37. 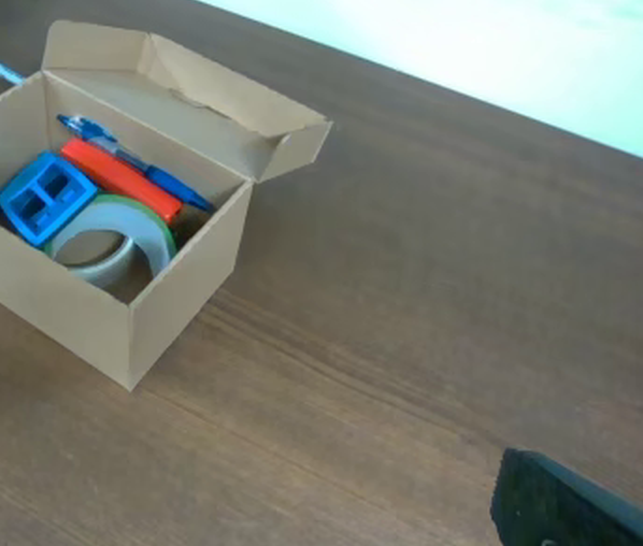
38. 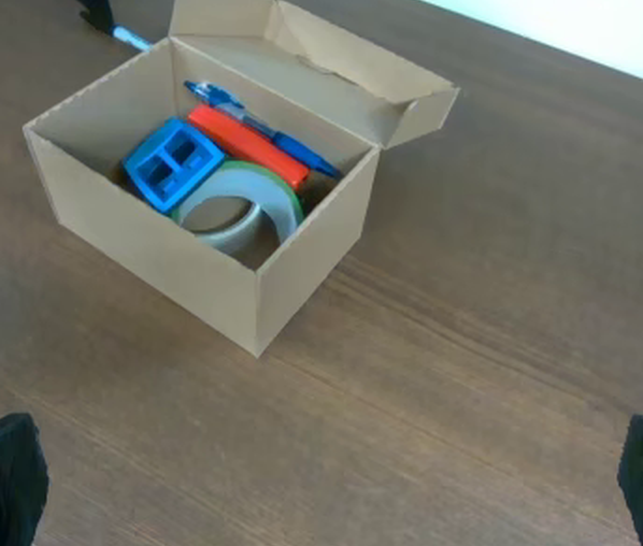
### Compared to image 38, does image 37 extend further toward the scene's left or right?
right

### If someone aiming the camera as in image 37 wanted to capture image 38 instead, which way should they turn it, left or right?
left

